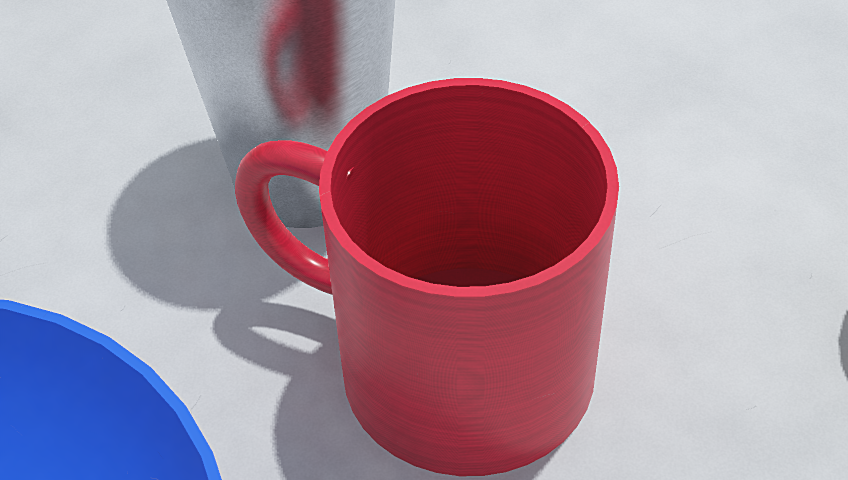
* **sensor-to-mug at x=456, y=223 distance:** 40.5 cm
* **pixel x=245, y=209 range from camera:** 38.5 cm
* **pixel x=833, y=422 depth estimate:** 38.5 cm
